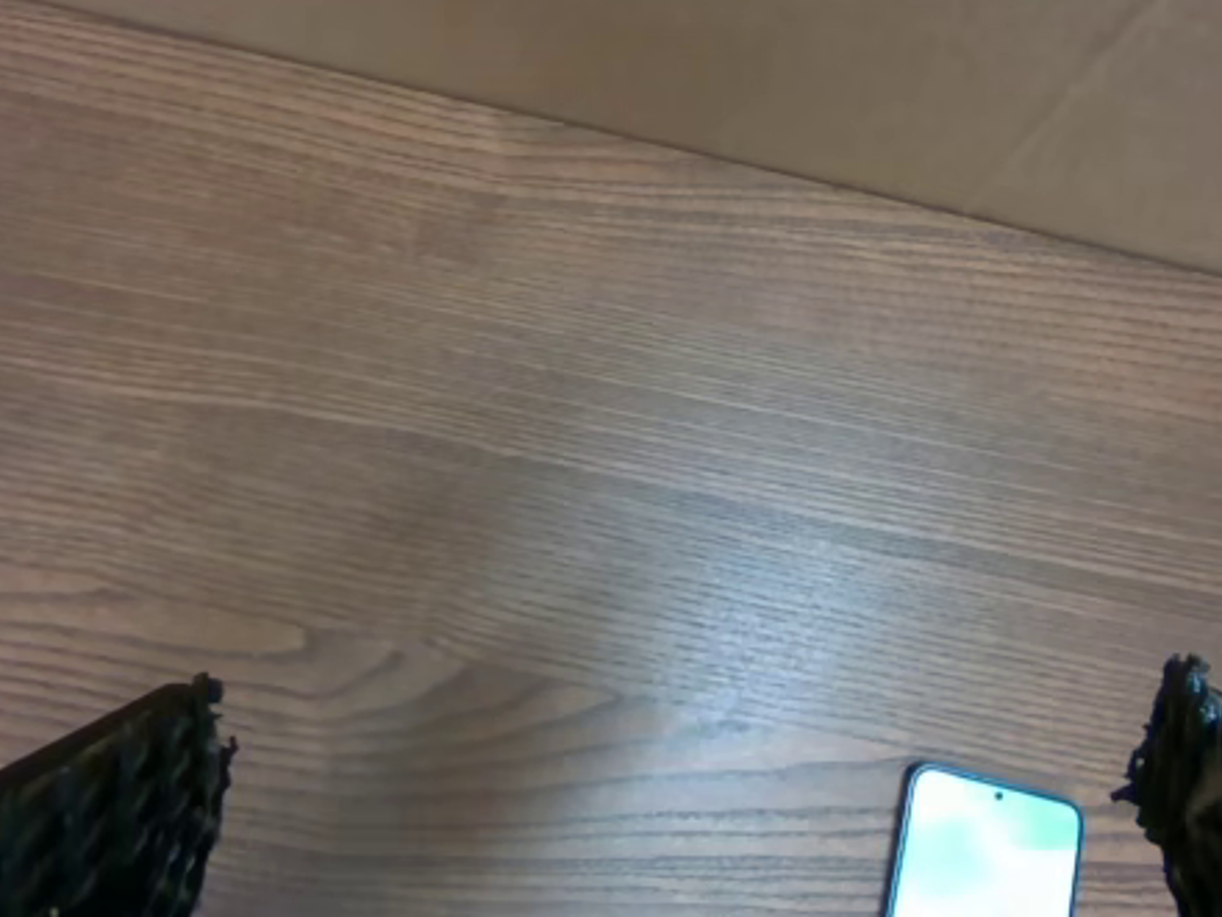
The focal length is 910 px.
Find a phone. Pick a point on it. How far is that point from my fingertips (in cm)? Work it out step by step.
Where the fingertips would meet: at (646, 738), depth ≈ 9.5 cm
Phone: at (990, 835), depth ≈ 37.2 cm
Forward = object depth − fingertip depth = 37.2 − 9.5 = 27.7 cm
Right of the fingertips ≈ 14.0 cm
Down from the fingertips ≈ 13.9 cm
Total distance = √(forward² + right² + down²) = √(27.7² + 14.0² + 13.9²) = 34.0 cm
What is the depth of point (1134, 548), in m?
0.416
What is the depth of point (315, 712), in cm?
36.5
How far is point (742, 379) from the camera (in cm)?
41.7
